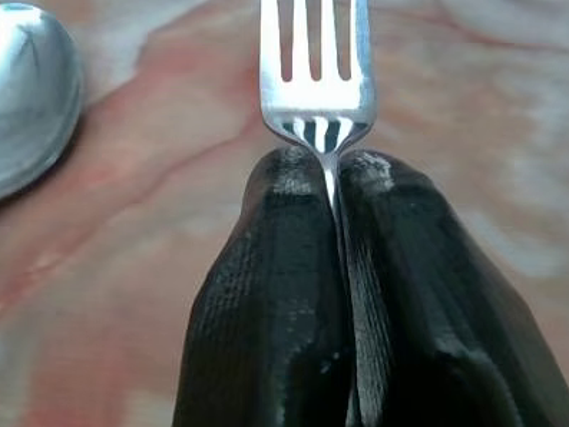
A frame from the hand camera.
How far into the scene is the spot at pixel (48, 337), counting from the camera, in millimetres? Around 105 mm
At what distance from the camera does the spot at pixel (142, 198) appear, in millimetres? Around 127 mm
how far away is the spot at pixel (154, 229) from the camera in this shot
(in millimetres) Around 122 mm
